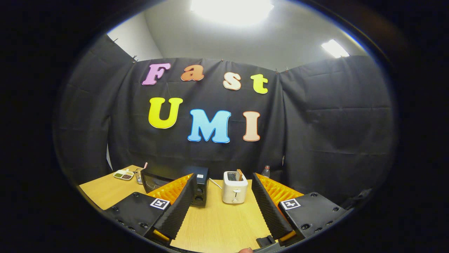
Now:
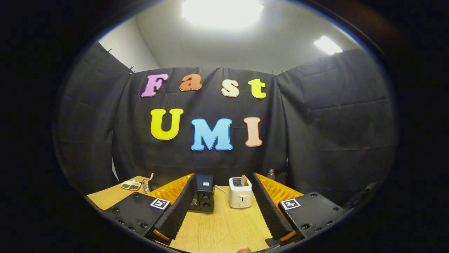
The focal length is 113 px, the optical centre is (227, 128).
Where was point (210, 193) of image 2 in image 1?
[204, 186]
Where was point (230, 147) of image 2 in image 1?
[227, 140]
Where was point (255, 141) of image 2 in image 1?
[253, 136]
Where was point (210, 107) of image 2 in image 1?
[210, 98]
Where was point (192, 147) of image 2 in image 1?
[189, 138]
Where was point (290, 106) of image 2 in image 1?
[291, 104]
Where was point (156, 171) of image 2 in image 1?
[151, 160]
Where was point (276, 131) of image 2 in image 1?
[275, 128]
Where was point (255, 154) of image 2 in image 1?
[252, 149]
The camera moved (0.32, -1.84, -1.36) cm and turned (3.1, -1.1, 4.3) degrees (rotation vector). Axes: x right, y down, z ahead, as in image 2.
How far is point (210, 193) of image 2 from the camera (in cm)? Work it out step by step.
Same point in image 1: (204, 186)
Lens distortion: too large to triangulate
Estimated depth ≈ 42.9 cm
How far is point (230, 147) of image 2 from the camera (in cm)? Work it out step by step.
Same point in image 1: (227, 140)
Lens distortion: small
With the camera's turn undone = (227, 140) rotated by (-3.1, 1.1, -4.3) degrees = (230, 146)
Parallax in y = 146 − 147 = -1 px, too small to triangulate
Estimated depth ≈ 98.3 cm
